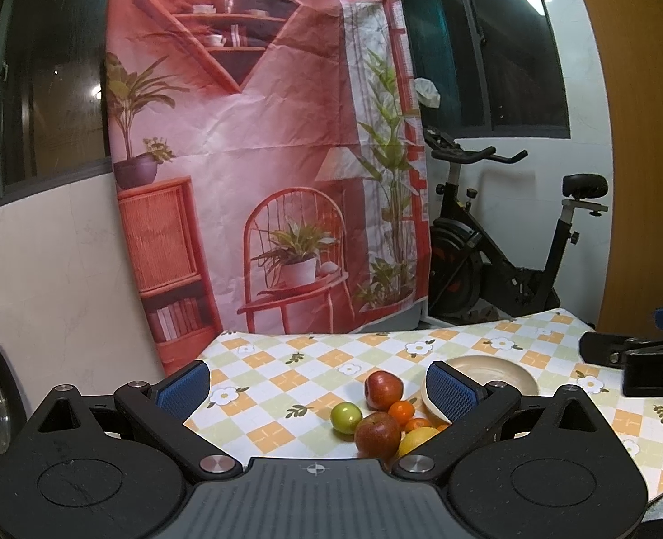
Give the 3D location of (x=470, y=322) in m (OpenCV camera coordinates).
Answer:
(0.736, 0.273, 1.662)

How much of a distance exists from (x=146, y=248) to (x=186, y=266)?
0.441 ft

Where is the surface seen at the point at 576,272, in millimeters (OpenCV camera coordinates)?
(1190, 1, 1320)

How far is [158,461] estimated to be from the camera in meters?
0.05

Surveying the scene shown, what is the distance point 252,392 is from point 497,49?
1.97 metres

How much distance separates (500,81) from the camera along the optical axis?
4.824 ft

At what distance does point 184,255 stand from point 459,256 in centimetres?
120.5

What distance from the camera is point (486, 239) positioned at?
56.60 inches

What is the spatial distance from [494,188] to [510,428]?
5.861 ft

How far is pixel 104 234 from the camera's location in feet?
3.23

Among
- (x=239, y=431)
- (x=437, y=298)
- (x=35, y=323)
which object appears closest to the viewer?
(x=239, y=431)

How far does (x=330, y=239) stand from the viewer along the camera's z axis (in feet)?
4.02

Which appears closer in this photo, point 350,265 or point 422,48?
point 350,265

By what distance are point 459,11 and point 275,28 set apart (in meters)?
1.35

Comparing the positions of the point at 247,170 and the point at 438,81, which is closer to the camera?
the point at 247,170

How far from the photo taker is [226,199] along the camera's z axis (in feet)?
3.14

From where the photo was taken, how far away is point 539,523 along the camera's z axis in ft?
0.12

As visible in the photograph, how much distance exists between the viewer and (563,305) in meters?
1.40

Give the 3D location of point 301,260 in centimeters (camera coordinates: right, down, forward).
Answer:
(-10.4, -3.2, 116.2)

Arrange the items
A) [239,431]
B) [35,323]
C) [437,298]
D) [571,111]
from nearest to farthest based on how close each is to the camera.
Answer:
[239,431]
[35,323]
[571,111]
[437,298]

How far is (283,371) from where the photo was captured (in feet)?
2.08

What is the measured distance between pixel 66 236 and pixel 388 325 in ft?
4.52

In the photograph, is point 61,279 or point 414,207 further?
point 414,207
